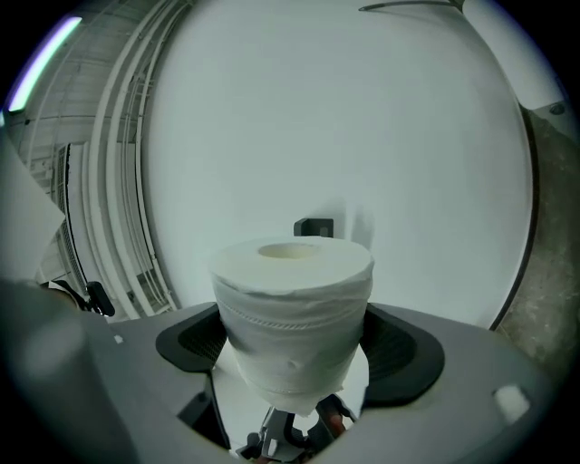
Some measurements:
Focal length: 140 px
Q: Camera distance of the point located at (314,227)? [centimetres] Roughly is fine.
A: Roughly 40 centimeters.
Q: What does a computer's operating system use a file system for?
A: Organising and storing files
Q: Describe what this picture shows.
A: A fisheye view from a gripper shows a white paper roll held between two black-padded fingers, with a large plain white surface behind it.
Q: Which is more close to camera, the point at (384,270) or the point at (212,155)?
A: The point at (384,270).
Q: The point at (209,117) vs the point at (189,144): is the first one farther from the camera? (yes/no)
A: No.
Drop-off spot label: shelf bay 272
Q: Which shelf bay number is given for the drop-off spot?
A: The drop-off spot is shelf bay 272.
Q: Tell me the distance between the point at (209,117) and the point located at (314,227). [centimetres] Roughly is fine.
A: Roughly 60 centimeters.
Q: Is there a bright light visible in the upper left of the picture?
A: Yes, a bright strip of light is visible there.
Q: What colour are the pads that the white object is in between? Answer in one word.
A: Black
